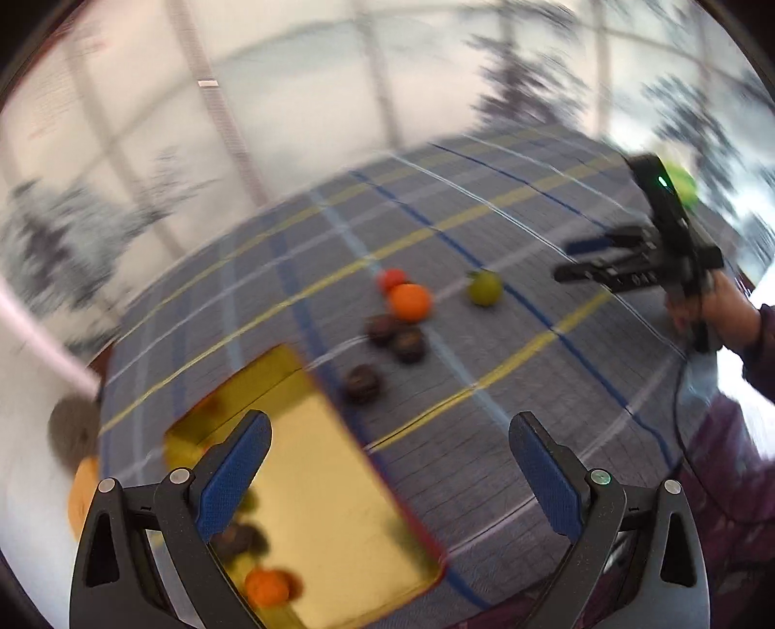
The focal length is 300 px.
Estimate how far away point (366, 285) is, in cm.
37.4
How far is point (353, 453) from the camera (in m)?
0.249
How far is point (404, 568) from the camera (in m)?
0.178
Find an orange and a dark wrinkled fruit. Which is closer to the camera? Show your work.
Orange: at (410, 300), depth ≈ 30.3 cm
Dark wrinkled fruit: at (362, 383), depth ≈ 26.4 cm
Compare the depths: 26.4 < 30.3
Closer to the camera: dark wrinkled fruit
